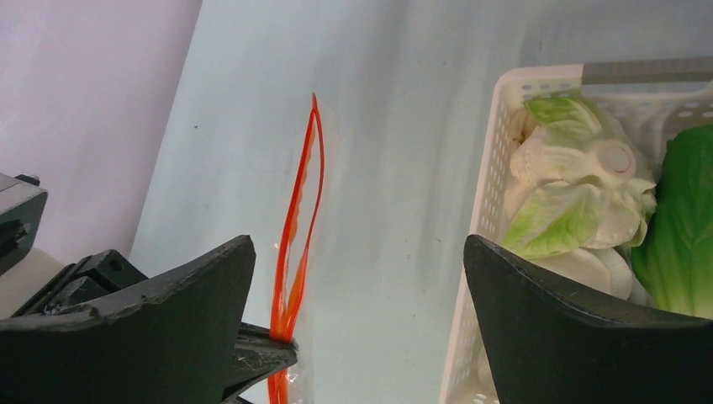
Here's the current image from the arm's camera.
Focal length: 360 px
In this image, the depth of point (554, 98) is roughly 0.306 m.
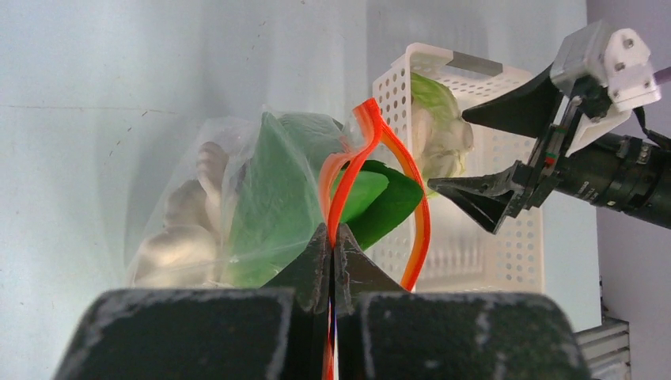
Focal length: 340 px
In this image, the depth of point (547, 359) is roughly 0.030 m.
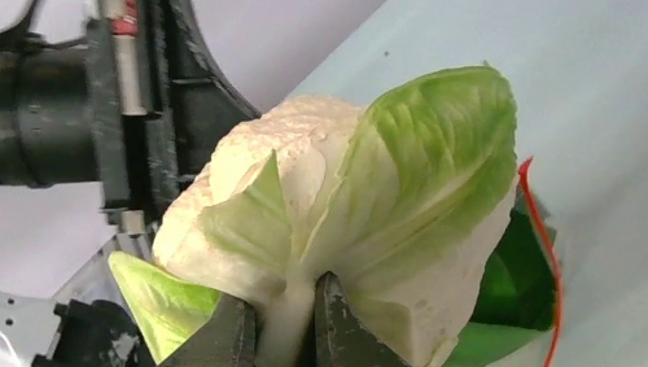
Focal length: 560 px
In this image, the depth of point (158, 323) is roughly 0.141 m.
